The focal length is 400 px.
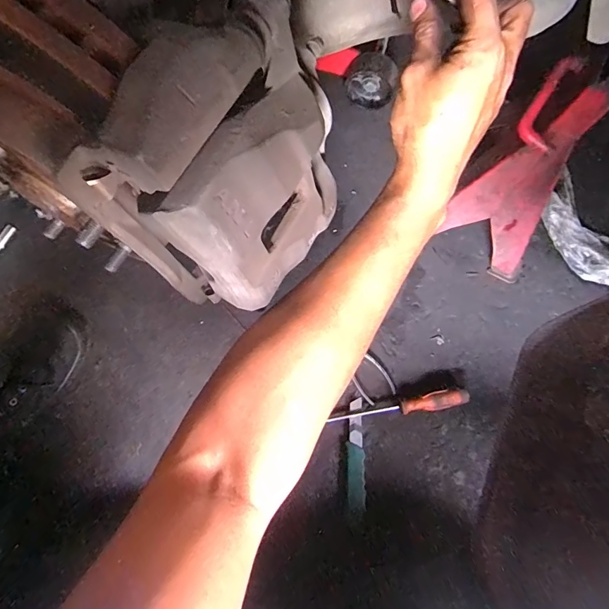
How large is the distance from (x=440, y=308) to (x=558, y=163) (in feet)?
0.890

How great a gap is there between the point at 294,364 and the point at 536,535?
418 mm

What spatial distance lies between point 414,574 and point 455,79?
53.0cm

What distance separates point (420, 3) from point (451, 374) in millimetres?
508

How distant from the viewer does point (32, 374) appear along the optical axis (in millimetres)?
559

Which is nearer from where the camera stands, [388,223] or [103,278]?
[388,223]

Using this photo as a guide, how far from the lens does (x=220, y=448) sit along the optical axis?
26.7 cm

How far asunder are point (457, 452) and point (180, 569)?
20.70 inches

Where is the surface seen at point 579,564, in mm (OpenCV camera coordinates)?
(273, 258, 411)

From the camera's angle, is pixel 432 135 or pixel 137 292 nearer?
pixel 432 135

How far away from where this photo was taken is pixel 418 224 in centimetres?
27.8

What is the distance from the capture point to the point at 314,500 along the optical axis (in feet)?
1.969

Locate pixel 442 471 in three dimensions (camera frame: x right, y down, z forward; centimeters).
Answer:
(21.0, 25.4, 62.2)

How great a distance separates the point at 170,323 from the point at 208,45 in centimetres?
52.7

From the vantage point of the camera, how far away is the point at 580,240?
697mm

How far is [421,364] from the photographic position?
0.651m

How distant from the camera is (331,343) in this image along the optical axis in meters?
0.272

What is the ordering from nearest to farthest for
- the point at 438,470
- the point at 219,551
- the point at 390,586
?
1. the point at 219,551
2. the point at 390,586
3. the point at 438,470

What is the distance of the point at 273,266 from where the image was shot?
263 millimetres

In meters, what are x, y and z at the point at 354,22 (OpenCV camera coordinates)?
(0.049, -0.277, 0.384)

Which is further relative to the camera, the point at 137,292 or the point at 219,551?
the point at 137,292

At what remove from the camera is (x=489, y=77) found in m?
0.256

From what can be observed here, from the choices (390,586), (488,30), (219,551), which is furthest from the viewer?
(390,586)
